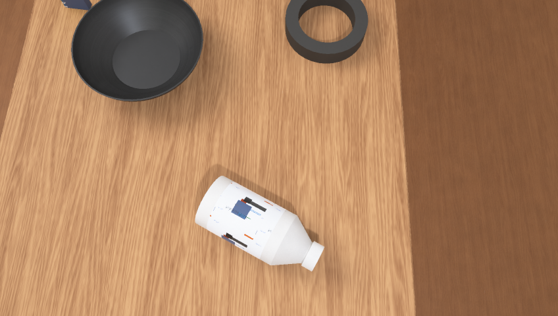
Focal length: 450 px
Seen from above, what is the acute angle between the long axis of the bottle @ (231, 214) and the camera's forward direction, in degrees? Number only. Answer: 62
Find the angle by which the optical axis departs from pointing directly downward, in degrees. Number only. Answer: 19
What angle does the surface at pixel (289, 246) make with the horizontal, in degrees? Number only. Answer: 36
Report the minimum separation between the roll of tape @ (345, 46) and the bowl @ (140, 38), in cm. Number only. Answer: 11.1
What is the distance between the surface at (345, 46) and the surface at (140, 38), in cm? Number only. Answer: 27.5
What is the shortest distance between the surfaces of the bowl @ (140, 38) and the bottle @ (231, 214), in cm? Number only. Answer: 12.3
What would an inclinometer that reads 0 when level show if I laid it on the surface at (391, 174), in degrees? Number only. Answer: 0
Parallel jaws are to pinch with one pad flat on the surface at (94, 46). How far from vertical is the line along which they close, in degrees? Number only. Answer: 45
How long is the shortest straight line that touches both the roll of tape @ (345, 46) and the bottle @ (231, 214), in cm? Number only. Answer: 20.1
